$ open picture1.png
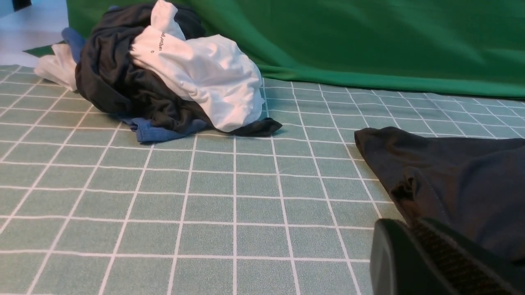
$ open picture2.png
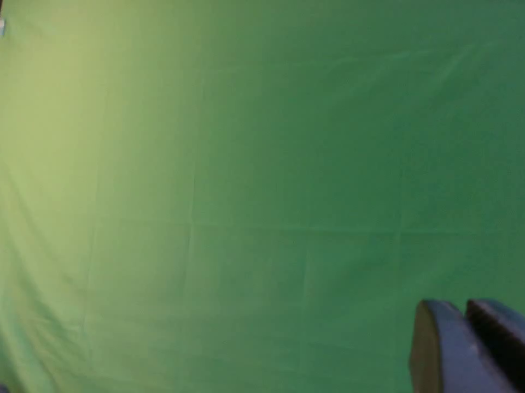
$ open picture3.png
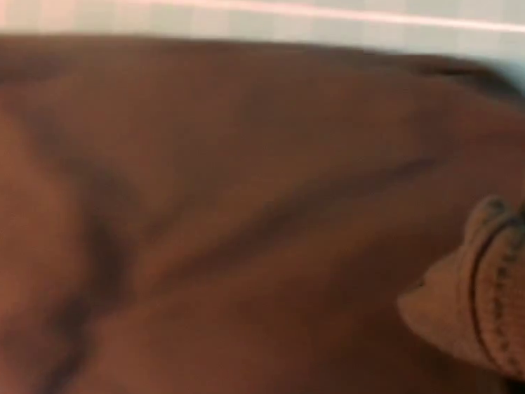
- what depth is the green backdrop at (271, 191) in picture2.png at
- approximately 77cm
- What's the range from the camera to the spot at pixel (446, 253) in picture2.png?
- approximately 66cm
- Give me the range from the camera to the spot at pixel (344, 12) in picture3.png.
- approximately 35cm
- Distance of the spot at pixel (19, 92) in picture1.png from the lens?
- approximately 50cm
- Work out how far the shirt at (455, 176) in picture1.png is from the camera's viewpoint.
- approximately 35cm
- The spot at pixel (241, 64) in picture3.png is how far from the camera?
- approximately 37cm
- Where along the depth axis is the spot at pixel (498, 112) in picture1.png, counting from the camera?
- approximately 61cm
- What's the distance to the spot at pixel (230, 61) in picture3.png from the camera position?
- approximately 37cm
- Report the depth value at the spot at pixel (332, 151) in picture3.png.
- approximately 34cm
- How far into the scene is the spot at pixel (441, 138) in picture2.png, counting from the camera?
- approximately 67cm
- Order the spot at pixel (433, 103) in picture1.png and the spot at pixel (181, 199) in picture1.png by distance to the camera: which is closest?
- the spot at pixel (181, 199) in picture1.png
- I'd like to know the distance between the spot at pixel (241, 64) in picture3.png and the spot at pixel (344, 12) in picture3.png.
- approximately 6cm
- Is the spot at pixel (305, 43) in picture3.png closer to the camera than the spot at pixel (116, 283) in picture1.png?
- no
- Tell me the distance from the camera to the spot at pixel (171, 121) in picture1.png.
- approximately 44cm
